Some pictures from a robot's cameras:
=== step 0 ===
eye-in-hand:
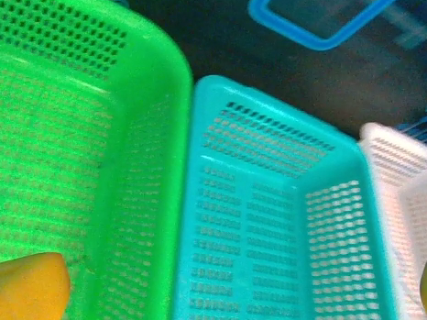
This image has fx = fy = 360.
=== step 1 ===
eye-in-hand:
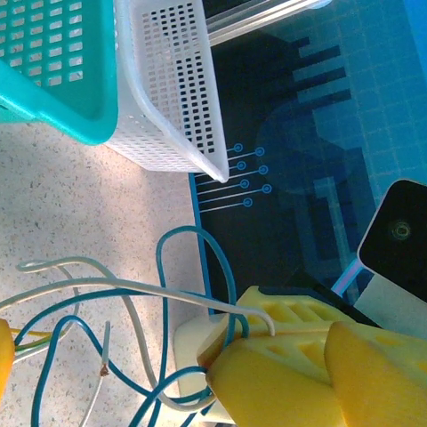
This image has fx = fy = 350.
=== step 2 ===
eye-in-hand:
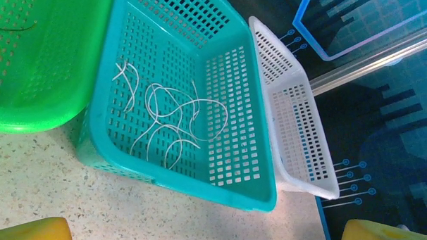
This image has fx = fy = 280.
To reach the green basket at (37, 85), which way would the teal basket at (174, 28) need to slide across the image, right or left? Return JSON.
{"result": "left"}

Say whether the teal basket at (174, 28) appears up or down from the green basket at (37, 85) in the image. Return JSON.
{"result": "up"}

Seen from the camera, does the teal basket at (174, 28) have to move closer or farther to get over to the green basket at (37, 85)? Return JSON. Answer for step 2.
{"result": "closer"}

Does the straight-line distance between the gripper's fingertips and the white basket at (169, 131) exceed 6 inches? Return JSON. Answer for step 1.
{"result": true}

